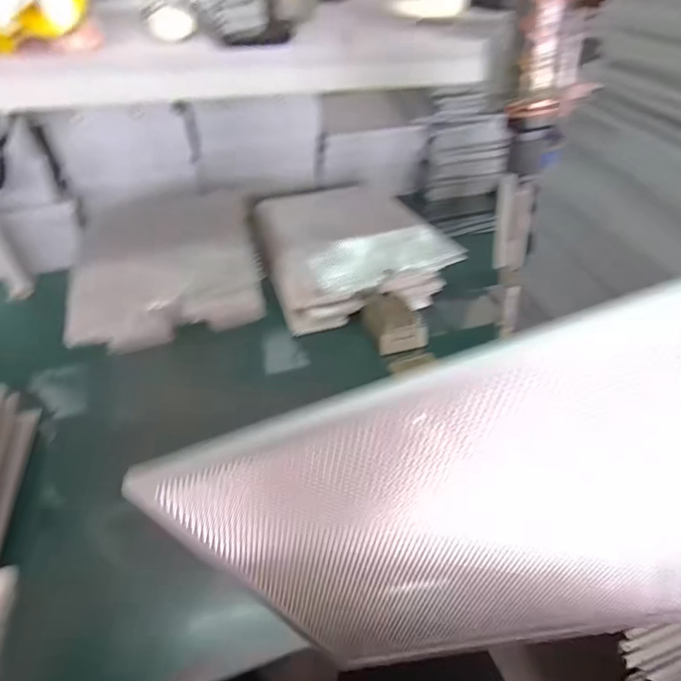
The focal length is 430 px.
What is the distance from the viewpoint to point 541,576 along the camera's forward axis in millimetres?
330

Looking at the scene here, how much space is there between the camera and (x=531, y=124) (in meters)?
0.284

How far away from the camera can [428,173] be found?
113.5cm

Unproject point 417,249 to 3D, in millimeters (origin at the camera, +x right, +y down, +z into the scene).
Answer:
(150, -177, 835)

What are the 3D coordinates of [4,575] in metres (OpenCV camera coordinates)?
(-0.262, 0.183, 0.336)

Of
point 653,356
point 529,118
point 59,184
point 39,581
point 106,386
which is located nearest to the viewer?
point 653,356

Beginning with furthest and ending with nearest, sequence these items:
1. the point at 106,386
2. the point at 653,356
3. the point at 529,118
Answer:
the point at 106,386 > the point at 529,118 > the point at 653,356

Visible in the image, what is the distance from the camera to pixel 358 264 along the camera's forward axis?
0.816m

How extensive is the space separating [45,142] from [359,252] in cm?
63.6

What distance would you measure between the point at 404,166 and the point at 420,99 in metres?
0.156

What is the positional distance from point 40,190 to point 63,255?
0.419 ft

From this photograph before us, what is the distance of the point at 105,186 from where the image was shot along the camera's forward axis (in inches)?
35.96

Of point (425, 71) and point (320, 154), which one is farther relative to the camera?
point (320, 154)

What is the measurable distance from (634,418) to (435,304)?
63.9cm

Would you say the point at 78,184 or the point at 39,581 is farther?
the point at 78,184

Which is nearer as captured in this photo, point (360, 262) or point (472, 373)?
point (472, 373)

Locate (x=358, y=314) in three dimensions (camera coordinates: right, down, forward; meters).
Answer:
(0.036, -0.051, 0.834)

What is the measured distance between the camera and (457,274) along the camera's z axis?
859 millimetres

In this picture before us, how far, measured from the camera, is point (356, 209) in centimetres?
95.1

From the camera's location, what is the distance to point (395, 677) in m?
0.646

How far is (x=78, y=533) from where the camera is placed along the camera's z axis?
843 mm

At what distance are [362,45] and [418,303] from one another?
1.490 ft

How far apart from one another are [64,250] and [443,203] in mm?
903
